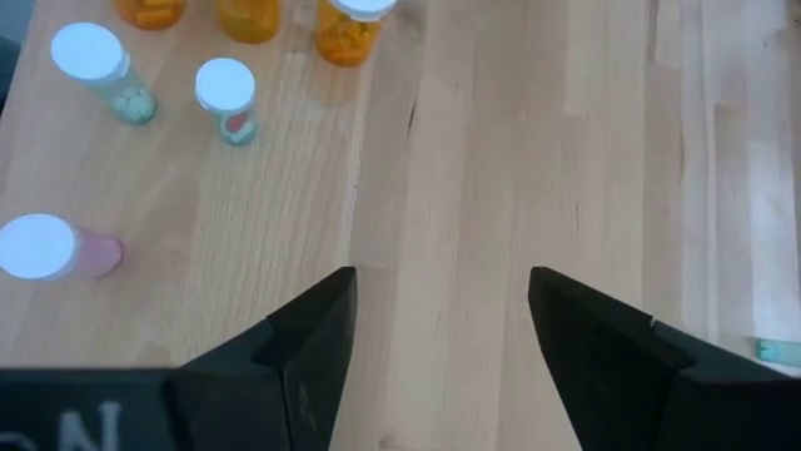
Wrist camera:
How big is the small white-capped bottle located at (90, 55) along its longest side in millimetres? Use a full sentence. The maximum extent of the small white-capped bottle located at (90, 55) is roughly 63 millimeters.
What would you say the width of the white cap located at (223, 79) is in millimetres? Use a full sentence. Measured across, the white cap located at (223, 79) comes to 26 millimeters.
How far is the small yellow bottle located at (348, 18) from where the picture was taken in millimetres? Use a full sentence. The camera is separated from the small yellow bottle located at (348, 18) by 225 millimeters.
